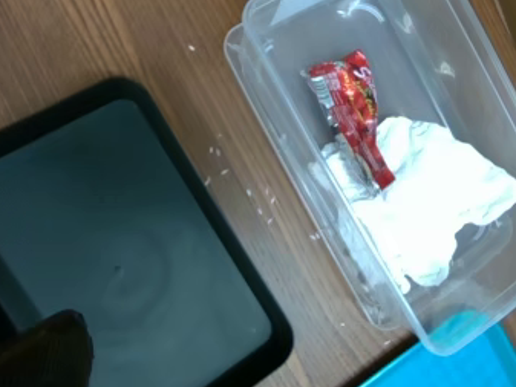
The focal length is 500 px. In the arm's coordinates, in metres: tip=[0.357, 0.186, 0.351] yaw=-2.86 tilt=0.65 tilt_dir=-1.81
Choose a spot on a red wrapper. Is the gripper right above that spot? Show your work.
Red wrapper: pixel (340, 78)
Spot straight below the gripper: (181, 238)
Error right in the image ≈ 0.137 m
Error up in the image ≈ 0.150 m
Image right, in the arm's axes = (cos(yaw), sin(yaw)) = (cos(-2.86), sin(-2.86)) = (-0.961, -0.278)
Image up, in the arm's axes = (-sin(yaw), cos(yaw)) = (0.278, -0.961)
Move = error right * image right + error up * image up = 0.137 * (-0.961, -0.278) + 0.150 * (0.278, -0.961) = (-0.090, -0.182) m
New position = tip + move = (0.357, 0.186) + (-0.090, -0.182) = (0.267, 0.004) m
Distance to move = sqrt((-0.090)^2 + (-0.182)^2) = 0.203 m
Lined up (within 0.02 m)? 0.203 >= 0.02, so no
